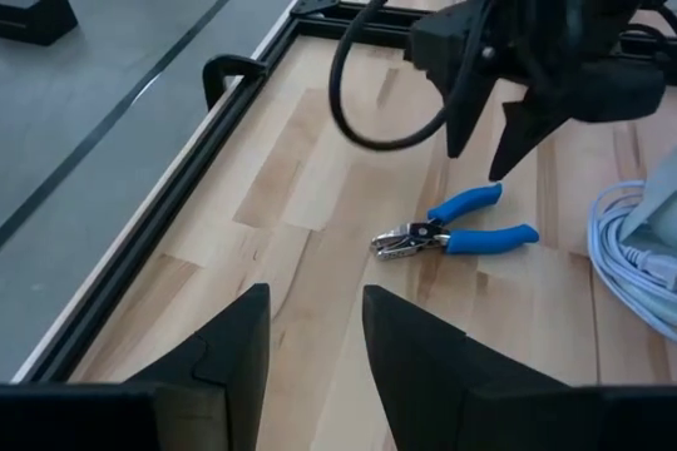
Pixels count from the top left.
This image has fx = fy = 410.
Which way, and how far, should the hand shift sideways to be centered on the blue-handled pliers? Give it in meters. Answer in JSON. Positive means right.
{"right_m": 0.104}
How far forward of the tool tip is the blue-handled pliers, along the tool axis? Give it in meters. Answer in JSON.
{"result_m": 0.222}
